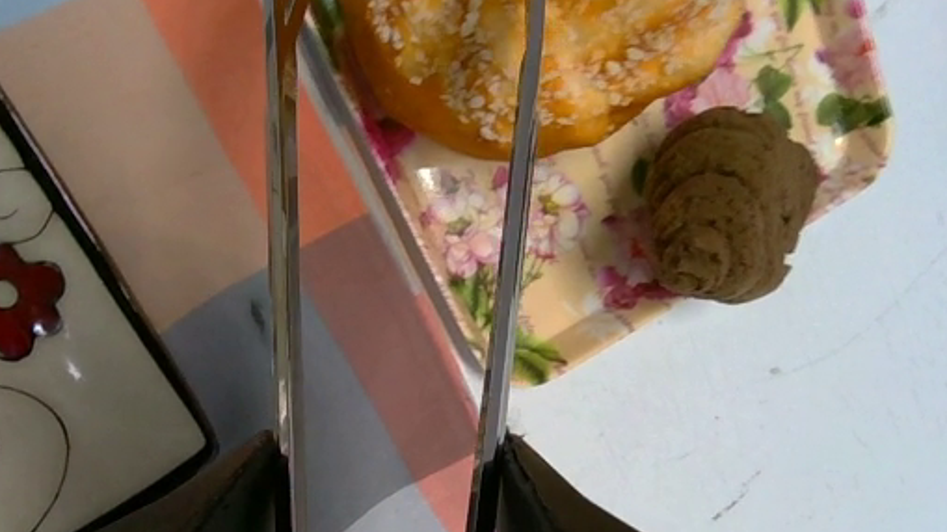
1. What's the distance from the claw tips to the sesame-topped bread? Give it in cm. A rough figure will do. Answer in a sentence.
Right now, the sesame-topped bread is 14cm from the gripper tips.
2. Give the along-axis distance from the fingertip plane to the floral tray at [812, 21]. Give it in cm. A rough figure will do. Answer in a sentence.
To be level with the floral tray, the gripper must still advance 23cm.
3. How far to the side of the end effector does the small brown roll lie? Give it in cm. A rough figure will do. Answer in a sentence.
For the fingers to line up with the small brown roll, the hand should shift 11cm to the right.
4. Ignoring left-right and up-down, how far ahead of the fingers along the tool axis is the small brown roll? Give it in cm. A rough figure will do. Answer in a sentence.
Moving straight along its axis, the tool tip reaches the level of the small brown roll after 11cm.
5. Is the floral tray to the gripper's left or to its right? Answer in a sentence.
In the photo, the floral tray is found to the right of the gripper.
